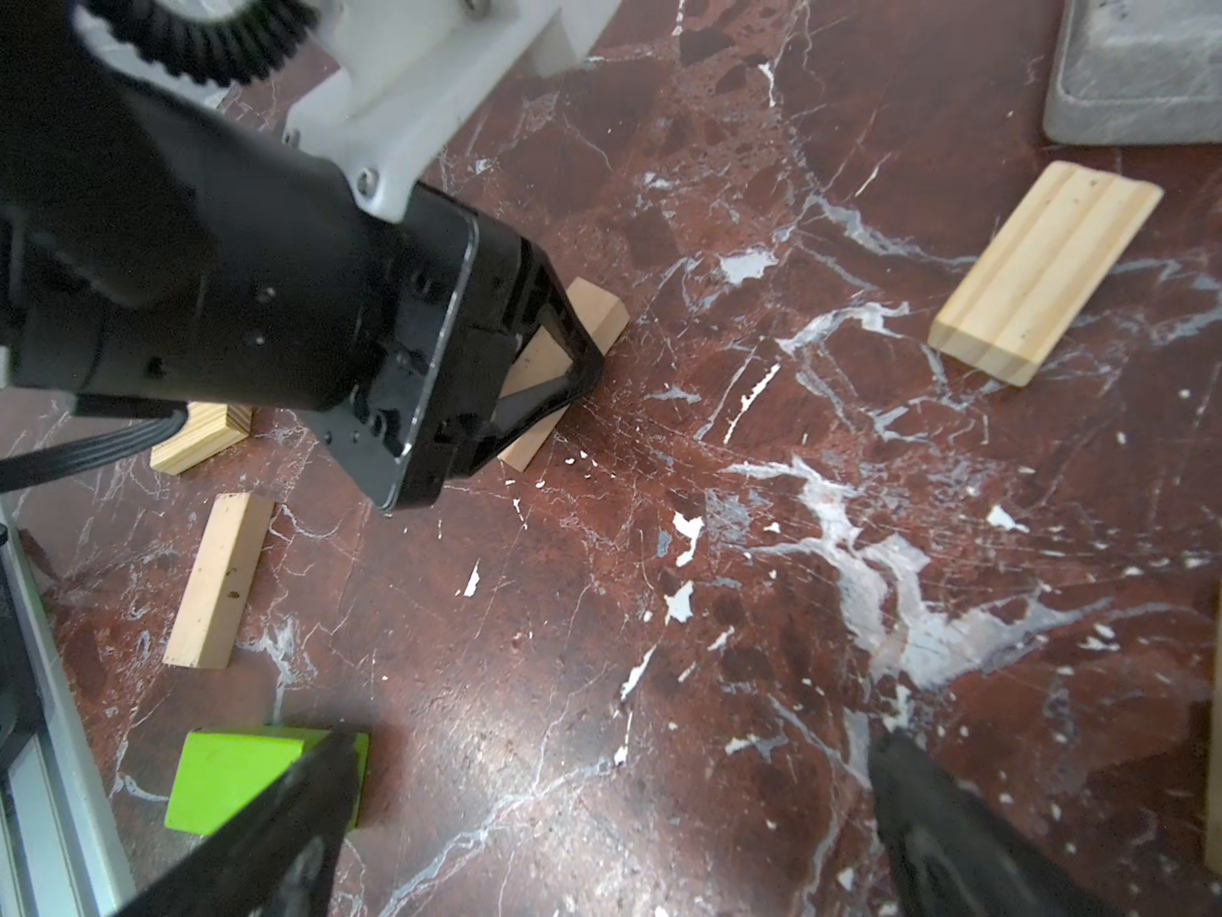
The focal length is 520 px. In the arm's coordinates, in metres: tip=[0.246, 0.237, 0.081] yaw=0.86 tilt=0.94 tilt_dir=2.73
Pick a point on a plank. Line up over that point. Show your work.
Plank: at (217, 425)
Where the gripper would land: (694, 736)
Gap right in the image ≈ -0.249 m
Gap up in the image ≈ 0.141 m
Image right, in the arm's axes = (cos(yaw), sin(yaw)) = (cos(0.86), sin(0.86)) = (0.652, 0.758)
Image up, in the arm's axes = (-sin(yaw), cos(yaw)) = (-0.758, 0.652)
Move = gap right · image right + gap up · image up = -0.249 · (0.652, 0.758) + 0.141 · (-0.758, 0.652) = (-0.269, -0.097) m
Goal = tip + move = (0.246, 0.237) + (-0.269, -0.097) = (-0.023, 0.140) m
Distance to move = √((-0.269)² + (-0.097)²) = 0.286 m
Lined up already (within 0.02 m)? 0.286 ≥ 0.02, so no
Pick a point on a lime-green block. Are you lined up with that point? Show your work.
Lime-green block: at (232, 766)
Where the gripper would land: (694, 736)
Gap right in the image ≈ -0.157 m
Gap up in the image ≈ -0.009 m
Image right, in the arm's axes = (cos(yaw), sin(yaw)) = (cos(0.86), sin(0.86)) = (0.652, 0.758)
Image up, in the arm's axes = (-sin(yaw), cos(yaw)) = (-0.758, 0.652)
Move = gap right · image right + gap up · image up = -0.157 · (0.652, 0.758) + (-0.009) · (-0.758, 0.652) = (-0.096, -0.125) m
Goal = tip + move = (0.246, 0.237) + (-0.096, -0.125) = (0.150, 0.112) m
Distance to move = √((-0.096)² + (-0.125)²) = 0.158 m
Lined up (within 0.02 m)? 0.158 ≥ 0.02, so no
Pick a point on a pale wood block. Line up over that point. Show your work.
Pale wood block: at (207, 625)
Where the gripper would land: (694, 736)
Gap right in the image ≈ -0.215 m
Gap up in the image ≈ 0.040 m
Image right, in the arm's axes = (cos(yaw), sin(yaw)) = (cos(0.86), sin(0.86)) = (0.652, 0.758)
Image up, in the arm's axes = (-sin(yaw), cos(yaw)) = (-0.758, 0.652)
Move = gap right · image right + gap up · image up = -0.215 · (0.652, 0.758) + 0.040 · (-0.758, 0.652) = (-0.170, -0.137) m
Goal = tip + move = (0.246, 0.237) + (-0.170, -0.137) = (0.076, 0.100) m
Distance to move = √((-0.170)² + (-0.137)²) = 0.218 m
Lined up already (within 0.02 m)? 0.218 ≥ 0.02, so no
